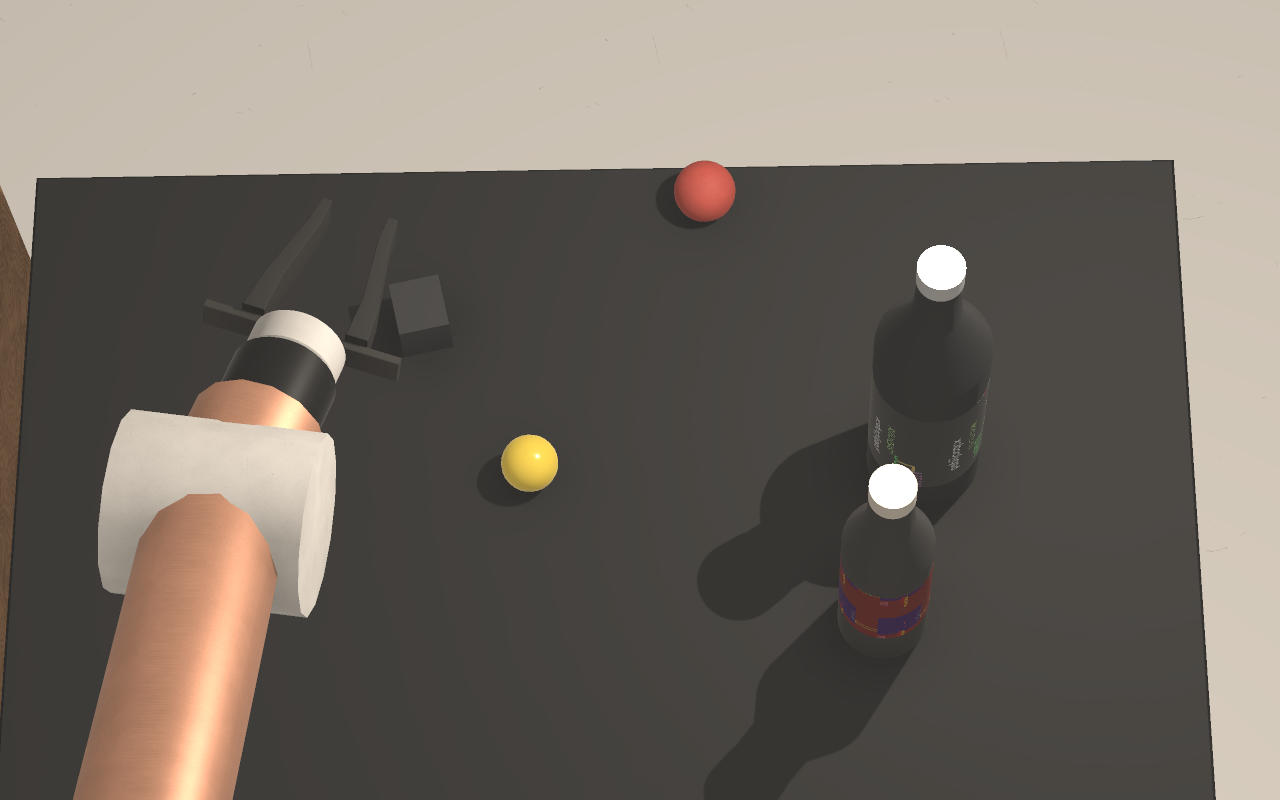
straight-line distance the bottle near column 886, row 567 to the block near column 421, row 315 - 0.40 m
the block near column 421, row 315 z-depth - 2.59 m
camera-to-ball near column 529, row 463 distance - 2.55 m
